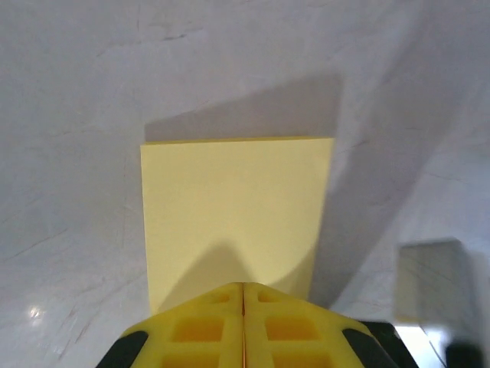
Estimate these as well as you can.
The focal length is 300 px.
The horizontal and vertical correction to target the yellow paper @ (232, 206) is 5 millimetres to the left and 2 millimetres up.
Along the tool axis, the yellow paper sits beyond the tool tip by 54 millimetres.
